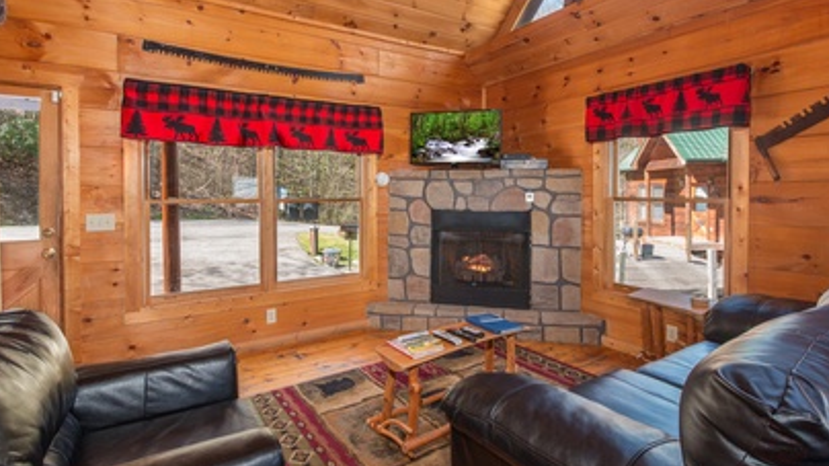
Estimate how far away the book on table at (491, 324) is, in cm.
267.0
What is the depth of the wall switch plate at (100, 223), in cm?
303.5
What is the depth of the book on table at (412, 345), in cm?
232.2
